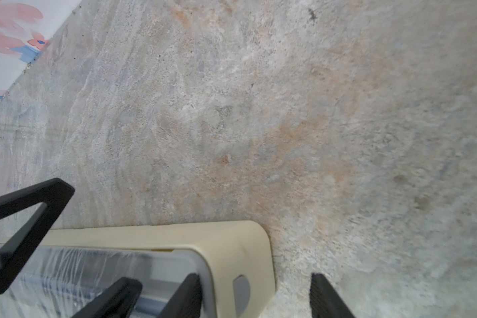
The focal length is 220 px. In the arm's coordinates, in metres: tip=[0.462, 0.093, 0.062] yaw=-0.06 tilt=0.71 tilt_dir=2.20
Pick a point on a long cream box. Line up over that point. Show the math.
Long cream box: at (232, 239)
Going straight down, the gripper lands at: (301, 250)
Gap right in the picture: about -0.026 m
Gap up in the picture: about 0.012 m
Picture right, in the arm's axes = (cos(yaw), sin(yaw)) = (cos(-0.06), sin(-0.06)) = (0.998, -0.060)
Picture up, in the arm's axes = (-sin(yaw), cos(yaw)) = (0.060, 0.998)
Move = gap right * picture right + gap up * picture up = -0.026 * (0.998, -0.060) + 0.012 * (0.060, 0.998) = (-0.025, 0.014) m
Goal = tip + move = (0.462, 0.093) + (-0.025, 0.014) = (0.437, 0.107) m
Distance to move = sqrt((-0.025)^2 + 0.014^2) = 0.029 m
Lined up already (within 0.02 m)? 0.029 >= 0.02, so no
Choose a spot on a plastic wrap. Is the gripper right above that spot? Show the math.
Plastic wrap: at (74, 269)
Going straight down, the gripper lands at: (301, 250)
Gap right in the picture: about -0.134 m
Gap up in the picture: about -0.015 m
Picture right, in the arm's axes = (cos(yaw), sin(yaw)) = (cos(-0.06), sin(-0.06)) = (0.998, -0.060)
Picture up, in the arm's axes = (-sin(yaw), cos(yaw)) = (0.060, 0.998)
Move = gap right * picture right + gap up * picture up = -0.134 * (0.998, -0.060) + (-0.015) * (0.060, 0.998) = (-0.135, -0.007) m
Goal = tip + move = (0.462, 0.093) + (-0.135, -0.007) = (0.327, 0.086) m
Distance to move = sqrt((-0.135)^2 + (-0.007)^2) = 0.135 m
Lined up (within 0.02 m)? 0.135 >= 0.02, so no
